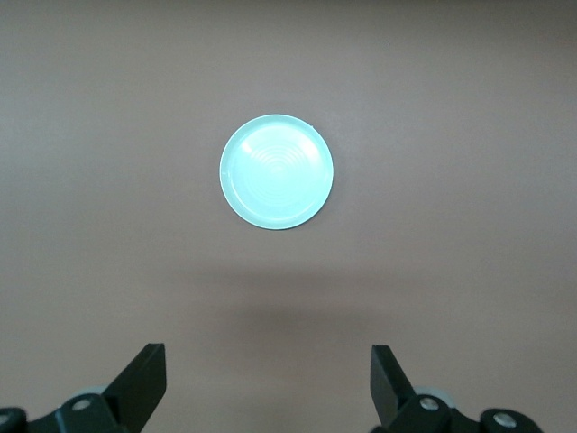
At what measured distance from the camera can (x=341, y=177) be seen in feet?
1.87

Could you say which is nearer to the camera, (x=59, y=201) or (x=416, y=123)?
(x=416, y=123)

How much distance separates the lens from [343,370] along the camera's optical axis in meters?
0.60

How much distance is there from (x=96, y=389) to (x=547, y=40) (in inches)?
37.65

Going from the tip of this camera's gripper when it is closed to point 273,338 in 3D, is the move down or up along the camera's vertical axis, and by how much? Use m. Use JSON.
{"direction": "down", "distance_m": 0.142}

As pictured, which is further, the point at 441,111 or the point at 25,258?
the point at 25,258

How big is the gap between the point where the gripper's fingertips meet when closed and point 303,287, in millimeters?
432

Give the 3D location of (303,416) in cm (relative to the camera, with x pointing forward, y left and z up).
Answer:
(61.2, -2.1, -34.5)

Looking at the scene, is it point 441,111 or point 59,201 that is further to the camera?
point 59,201

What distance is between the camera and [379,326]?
589mm

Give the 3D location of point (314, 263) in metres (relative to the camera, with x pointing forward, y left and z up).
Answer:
(0.587, -0.038, -0.073)

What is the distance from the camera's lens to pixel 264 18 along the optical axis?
1.826 feet

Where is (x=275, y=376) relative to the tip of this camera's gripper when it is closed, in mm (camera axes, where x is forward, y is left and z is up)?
(445, 18, -211)

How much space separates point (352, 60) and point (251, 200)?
276mm

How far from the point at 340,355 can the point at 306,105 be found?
423 millimetres

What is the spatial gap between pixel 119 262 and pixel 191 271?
130 millimetres

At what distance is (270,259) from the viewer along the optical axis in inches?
23.29

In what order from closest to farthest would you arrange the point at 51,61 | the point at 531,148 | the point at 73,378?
1. the point at 531,148
2. the point at 51,61
3. the point at 73,378

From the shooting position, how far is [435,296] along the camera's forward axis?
0.58 meters

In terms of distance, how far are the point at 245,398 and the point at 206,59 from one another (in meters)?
0.58

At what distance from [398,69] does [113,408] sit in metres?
0.58

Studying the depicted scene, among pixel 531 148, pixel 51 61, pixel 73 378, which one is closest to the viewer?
pixel 531 148

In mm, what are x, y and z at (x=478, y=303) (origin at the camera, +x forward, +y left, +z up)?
(575, -310, -138)

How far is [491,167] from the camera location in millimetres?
554

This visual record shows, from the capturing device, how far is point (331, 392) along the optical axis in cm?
60.5

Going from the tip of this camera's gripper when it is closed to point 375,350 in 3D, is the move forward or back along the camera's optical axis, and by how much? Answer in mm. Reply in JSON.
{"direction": "back", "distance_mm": 20}

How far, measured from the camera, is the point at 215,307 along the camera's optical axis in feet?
1.99
